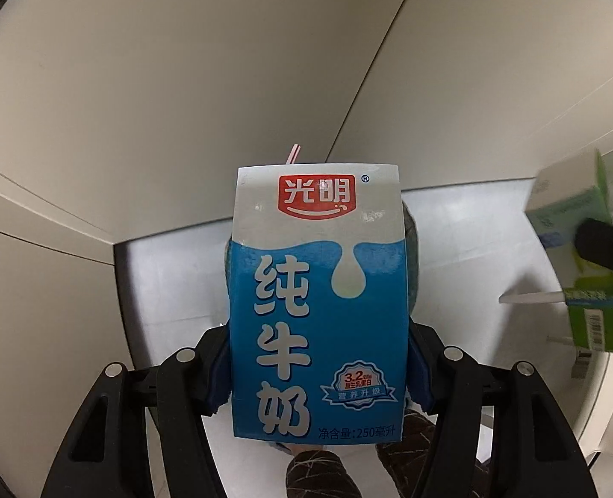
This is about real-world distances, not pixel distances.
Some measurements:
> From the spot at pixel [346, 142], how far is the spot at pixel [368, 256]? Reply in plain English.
It's about 9.7 inches.
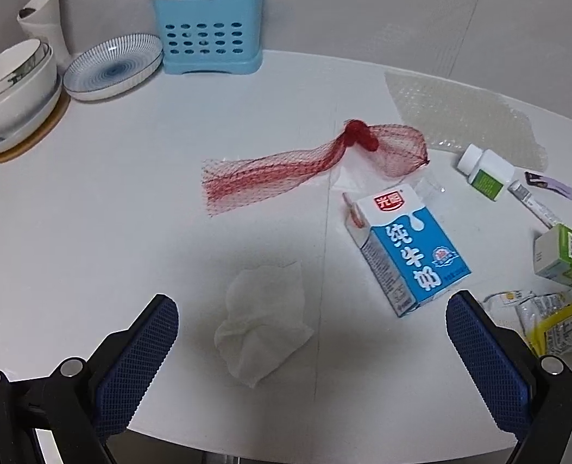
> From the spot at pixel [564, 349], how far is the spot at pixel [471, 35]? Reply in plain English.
It's about 18.5 inches.
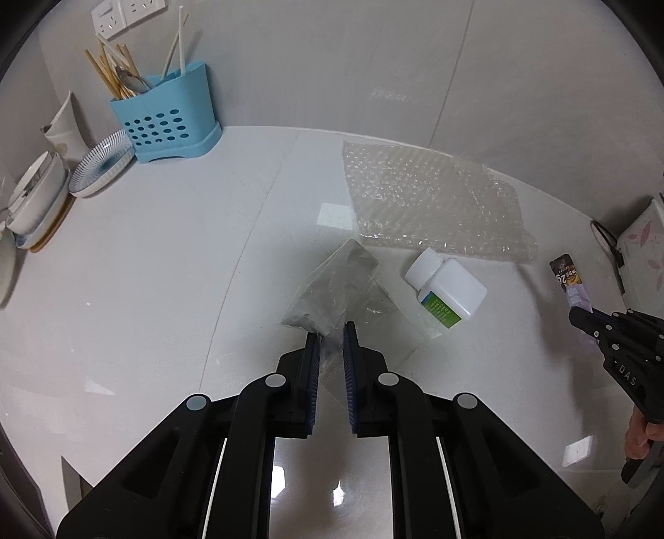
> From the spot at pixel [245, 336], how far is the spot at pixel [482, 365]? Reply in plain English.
It's about 8.6 inches.
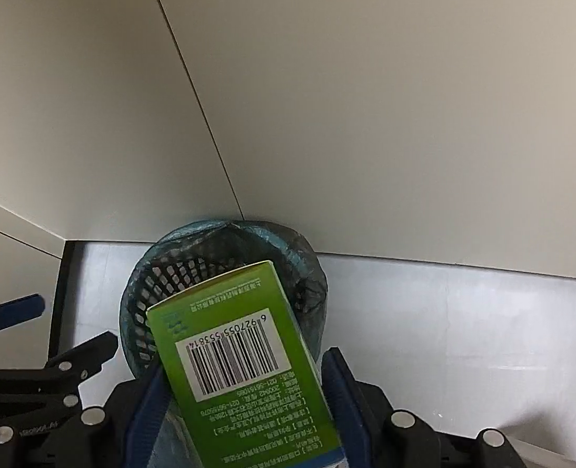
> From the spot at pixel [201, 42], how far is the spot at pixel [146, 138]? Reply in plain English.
It's about 5.1 inches.
